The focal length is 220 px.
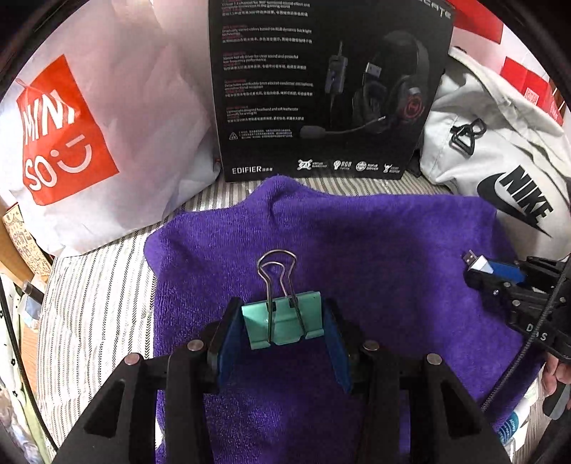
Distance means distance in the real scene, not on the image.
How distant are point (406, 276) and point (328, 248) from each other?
69 mm

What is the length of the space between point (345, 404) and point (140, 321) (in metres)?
0.152

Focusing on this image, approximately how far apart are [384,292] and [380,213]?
0.201 ft

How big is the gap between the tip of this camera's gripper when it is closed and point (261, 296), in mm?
18

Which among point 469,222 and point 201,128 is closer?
point 201,128

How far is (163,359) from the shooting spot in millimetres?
70

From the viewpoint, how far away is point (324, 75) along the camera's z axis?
5.13 inches

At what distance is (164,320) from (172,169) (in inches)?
4.58

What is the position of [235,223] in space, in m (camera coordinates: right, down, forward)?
(-0.030, -0.015, 0.138)

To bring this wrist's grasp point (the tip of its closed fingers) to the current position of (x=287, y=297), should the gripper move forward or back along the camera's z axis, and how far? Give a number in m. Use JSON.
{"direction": "back", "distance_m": 0.021}

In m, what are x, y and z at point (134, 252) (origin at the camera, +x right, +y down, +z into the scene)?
(-0.133, 0.004, 0.164)

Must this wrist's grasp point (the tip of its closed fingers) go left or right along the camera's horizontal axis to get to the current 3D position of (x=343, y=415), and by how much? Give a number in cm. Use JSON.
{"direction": "right", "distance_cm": 3.7}

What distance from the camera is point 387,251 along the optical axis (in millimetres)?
166

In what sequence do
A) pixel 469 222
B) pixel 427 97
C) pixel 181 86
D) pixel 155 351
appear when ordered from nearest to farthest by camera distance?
pixel 155 351, pixel 181 86, pixel 427 97, pixel 469 222

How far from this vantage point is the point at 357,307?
5.54 inches

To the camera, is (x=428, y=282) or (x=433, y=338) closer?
(x=433, y=338)

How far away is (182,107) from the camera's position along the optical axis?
0.409ft

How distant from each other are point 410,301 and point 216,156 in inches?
8.54

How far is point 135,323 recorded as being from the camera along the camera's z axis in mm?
131

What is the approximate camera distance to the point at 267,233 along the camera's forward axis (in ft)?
0.470

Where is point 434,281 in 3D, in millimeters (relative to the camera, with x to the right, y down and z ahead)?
(130, 28, 153)

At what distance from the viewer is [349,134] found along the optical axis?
0.180m

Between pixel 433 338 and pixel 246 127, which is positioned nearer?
pixel 433 338

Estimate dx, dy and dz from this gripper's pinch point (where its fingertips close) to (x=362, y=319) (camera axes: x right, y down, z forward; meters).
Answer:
(0.054, 0.013, 0.005)

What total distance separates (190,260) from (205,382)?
0.087 m

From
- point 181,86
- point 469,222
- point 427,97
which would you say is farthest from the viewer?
point 469,222

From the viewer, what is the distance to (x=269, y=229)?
143mm
